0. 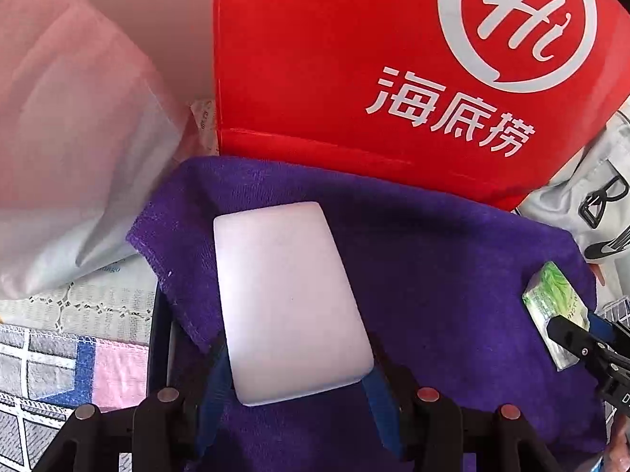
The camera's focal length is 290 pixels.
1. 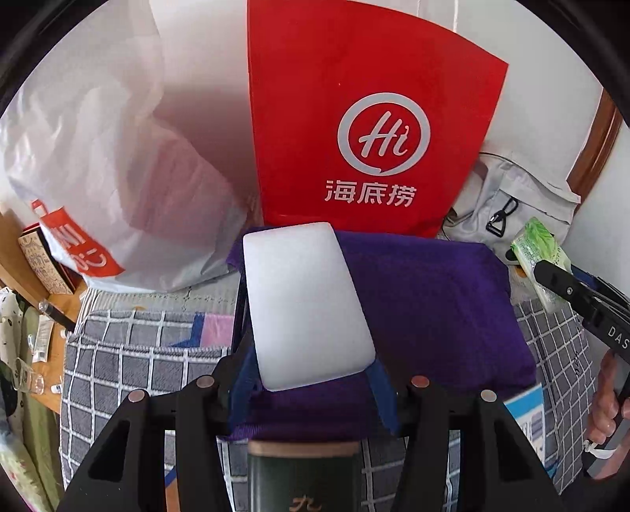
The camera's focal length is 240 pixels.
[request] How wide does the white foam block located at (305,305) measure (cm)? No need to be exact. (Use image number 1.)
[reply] 5 cm.
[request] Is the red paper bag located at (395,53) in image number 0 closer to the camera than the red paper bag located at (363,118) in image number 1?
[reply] Yes.
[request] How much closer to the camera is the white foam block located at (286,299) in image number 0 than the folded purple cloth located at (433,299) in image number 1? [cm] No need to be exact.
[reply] 16 cm.
